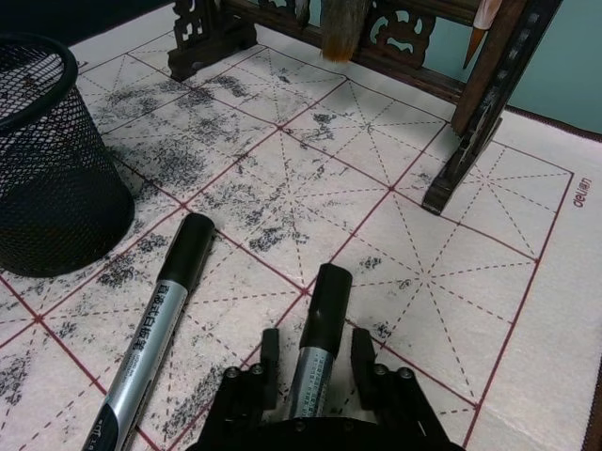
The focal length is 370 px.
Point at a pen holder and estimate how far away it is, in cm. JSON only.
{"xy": [47, 169], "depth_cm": 17.1}
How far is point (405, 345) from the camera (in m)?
0.19
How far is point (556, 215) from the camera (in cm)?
24.8
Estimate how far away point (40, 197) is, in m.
0.18
